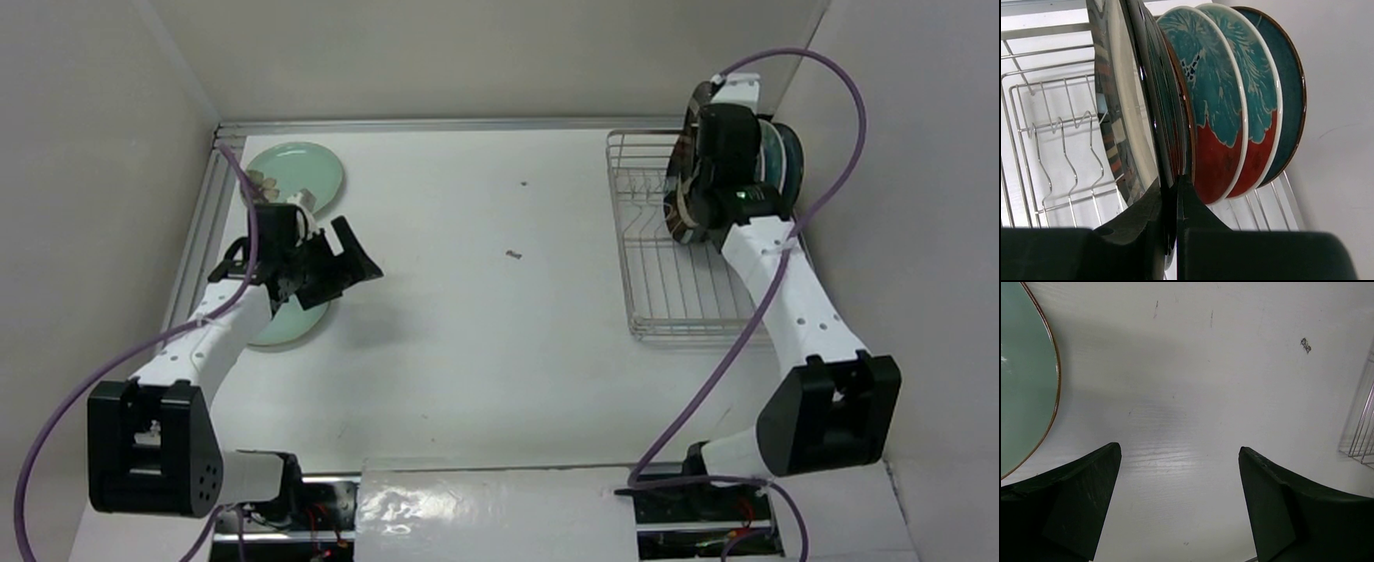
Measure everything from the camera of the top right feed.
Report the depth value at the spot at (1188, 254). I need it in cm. about 3.1 centimeters
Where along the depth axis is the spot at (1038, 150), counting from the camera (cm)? about 36.9 centimeters
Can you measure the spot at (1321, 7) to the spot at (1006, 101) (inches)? about 17.0 inches
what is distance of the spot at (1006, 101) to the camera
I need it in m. about 0.376 meters
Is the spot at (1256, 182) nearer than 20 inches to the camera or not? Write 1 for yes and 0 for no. 1
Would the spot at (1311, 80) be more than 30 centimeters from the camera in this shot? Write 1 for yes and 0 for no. 1
